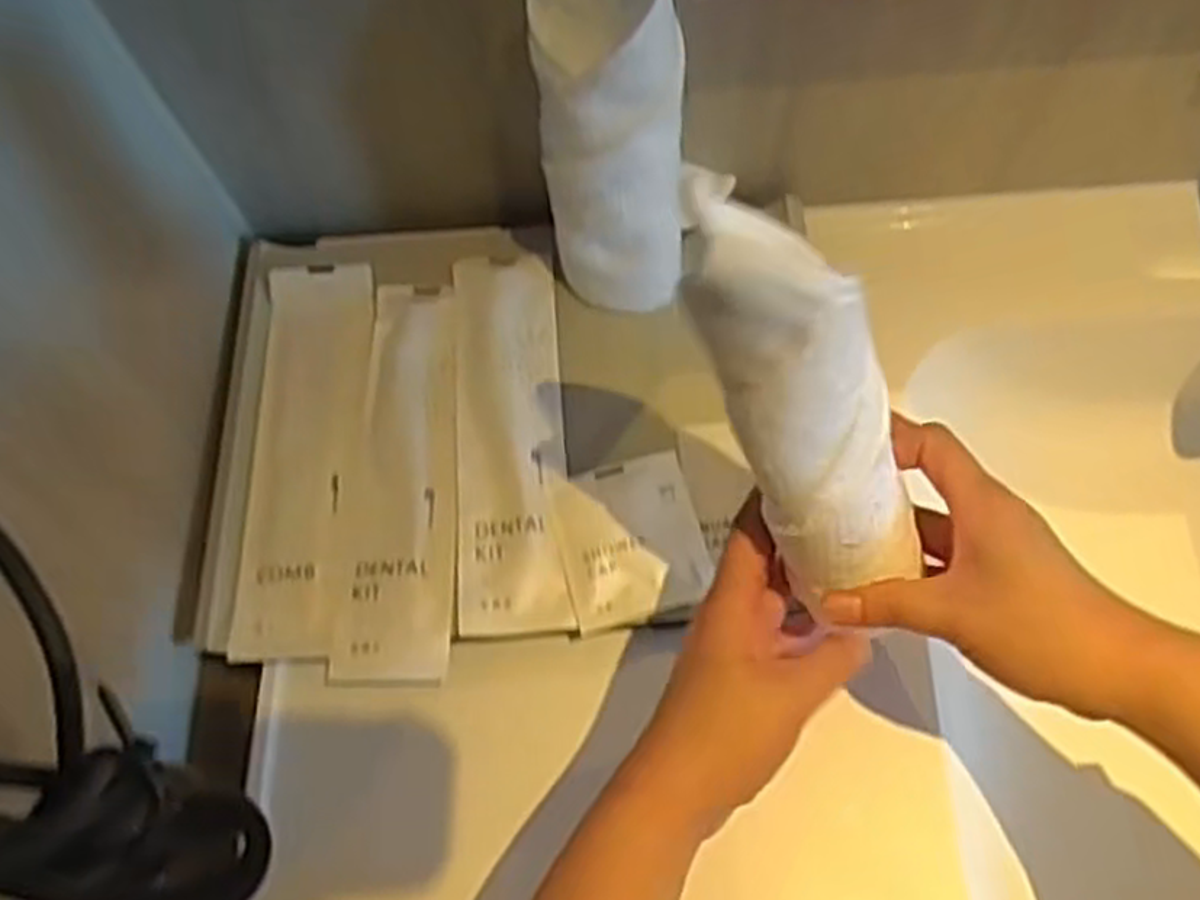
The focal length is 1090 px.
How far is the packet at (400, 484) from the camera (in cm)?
58.1
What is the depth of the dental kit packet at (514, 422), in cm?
59.1
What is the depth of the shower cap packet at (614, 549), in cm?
56.1
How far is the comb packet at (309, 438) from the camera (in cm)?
59.0
